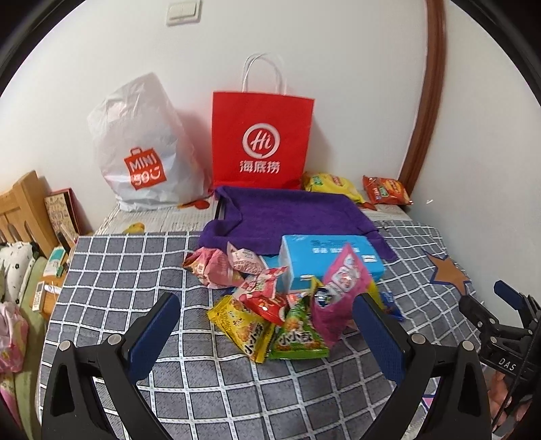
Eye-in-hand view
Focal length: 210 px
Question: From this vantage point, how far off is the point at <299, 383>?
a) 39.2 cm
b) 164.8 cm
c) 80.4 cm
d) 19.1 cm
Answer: d

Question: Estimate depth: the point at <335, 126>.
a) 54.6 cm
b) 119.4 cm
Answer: a

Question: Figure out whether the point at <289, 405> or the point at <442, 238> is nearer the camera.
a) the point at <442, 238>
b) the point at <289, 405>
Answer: b

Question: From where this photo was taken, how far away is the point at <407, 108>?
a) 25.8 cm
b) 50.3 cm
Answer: b

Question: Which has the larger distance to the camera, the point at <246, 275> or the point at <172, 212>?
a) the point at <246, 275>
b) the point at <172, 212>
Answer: b

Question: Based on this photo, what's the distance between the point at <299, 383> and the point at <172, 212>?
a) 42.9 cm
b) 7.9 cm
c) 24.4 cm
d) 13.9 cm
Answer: a

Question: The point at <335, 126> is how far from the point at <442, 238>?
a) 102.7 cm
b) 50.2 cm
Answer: b

